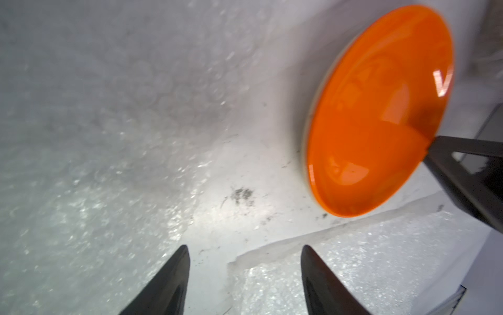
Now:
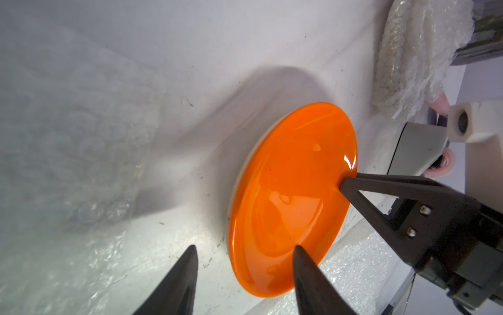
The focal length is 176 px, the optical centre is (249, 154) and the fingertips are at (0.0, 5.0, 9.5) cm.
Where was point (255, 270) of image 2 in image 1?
[327, 184]
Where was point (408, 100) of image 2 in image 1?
out of view
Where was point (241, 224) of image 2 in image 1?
[322, 127]
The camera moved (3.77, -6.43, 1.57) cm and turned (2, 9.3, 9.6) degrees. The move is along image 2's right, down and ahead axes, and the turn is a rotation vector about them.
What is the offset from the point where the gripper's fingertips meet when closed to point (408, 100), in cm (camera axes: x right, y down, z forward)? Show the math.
In image 1: out of view, so can't triangulate
Depth ≈ 19.0 cm
Right of the camera ≈ 17.2 cm
Down from the camera ≈ -5.5 cm
Offset = (right, down, depth) - fingertips = (17.2, -5.5, 19.0) - (0.0, 5.0, 9.5) = (17.2, -10.5, 9.5) cm
Between the fingers? no
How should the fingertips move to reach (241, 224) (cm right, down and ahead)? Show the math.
In image 1: (322, 127)
Lens distortion: small
Without the rotation = (322, 127) rotated by (-2, -9.3, -9.6) degrees = (286, 126)
Disparity in y = 126 - 224 = -98 px
Pixels from centre = 126 - 154 = -28 px
Depth = (focal length × move down - pixels from centre × move ahead) / disparity = (176 × (-6.43) - (-28) × 1.57) / (-98) = (-1131.68 - (-43.96)) / (-98) = -1087.72 / (-98) = 11.1 cm
Right of the camera ≈ -0.4 cm
Down from the camera ≈ 4.1 cm
Offset = (right, down, depth) - fingertips = (-0.4, 4.1, 11.1) - (0.0, 5.0, 9.5) = (-0.4, -0.9, 1.6) cm
Between the fingers? no
